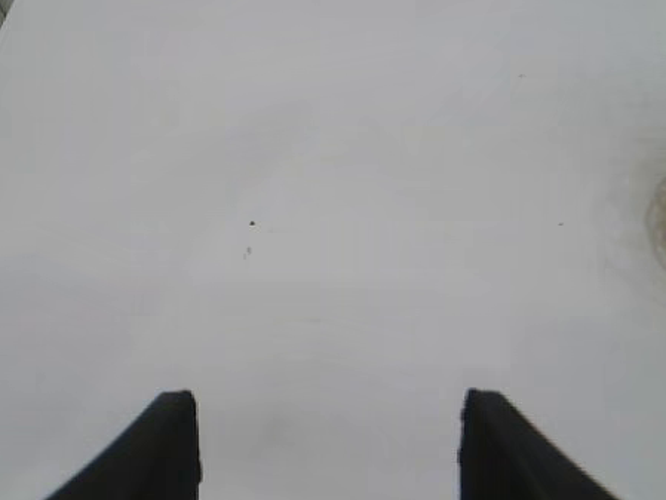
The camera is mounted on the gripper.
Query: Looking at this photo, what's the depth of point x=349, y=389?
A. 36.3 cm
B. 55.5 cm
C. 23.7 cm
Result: A.
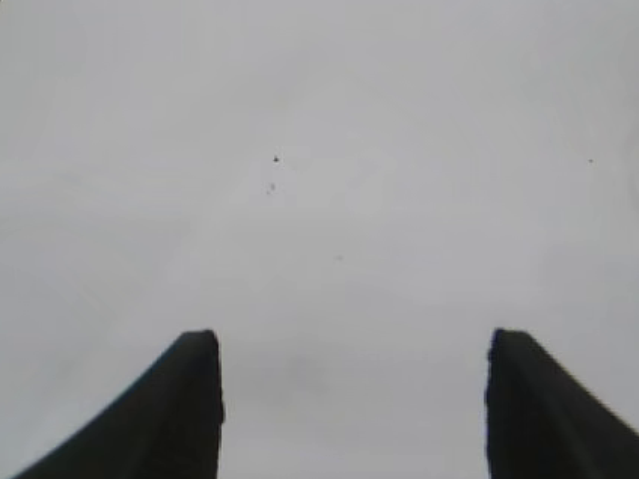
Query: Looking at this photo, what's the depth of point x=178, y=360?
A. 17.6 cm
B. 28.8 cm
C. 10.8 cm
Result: C.
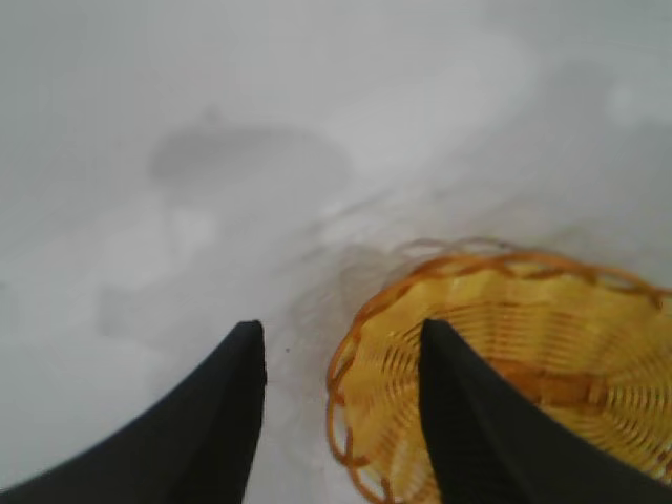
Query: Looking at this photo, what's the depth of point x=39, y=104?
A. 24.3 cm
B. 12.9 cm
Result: A.
